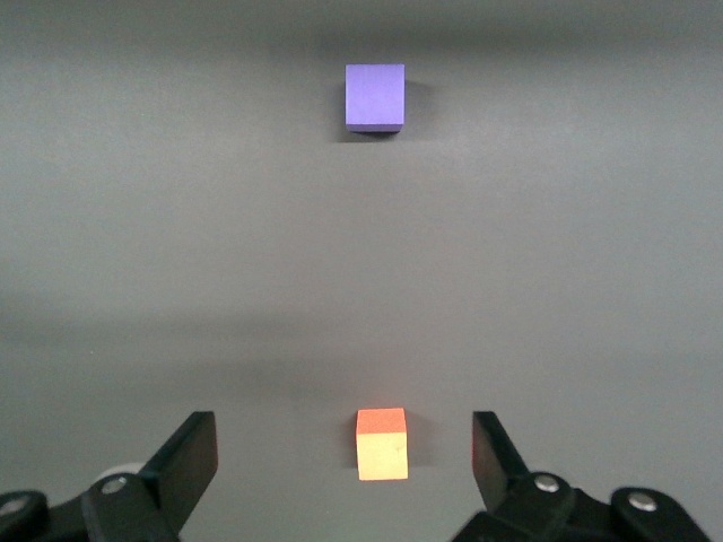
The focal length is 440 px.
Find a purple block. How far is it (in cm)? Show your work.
Pixel: (374, 96)
Endpoints: (345, 98), (404, 98)
Span in the image = 404 - 345 = 59 px
True span ≈ 6.3 cm
Depth = focal length × true span / span in the image = 440 × 6.3 / 59 = 47.0 cm
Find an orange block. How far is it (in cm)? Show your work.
Pixel: (382, 443)
Endpoints: (380, 409), (382, 480)
Span in the image = √((382 - 380)² + (480 - 409)²) = 71 px
True span ≈ 8.5 cm
Depth = focal length × true span / span in the image = 440 × 8.5 / 71 = 52.7 cm
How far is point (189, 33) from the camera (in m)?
0.50
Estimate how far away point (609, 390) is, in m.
0.57
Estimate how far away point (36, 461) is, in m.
0.60
